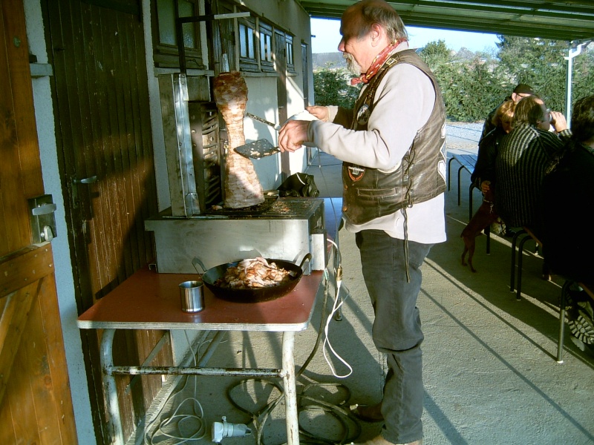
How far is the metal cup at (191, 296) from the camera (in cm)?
210.4
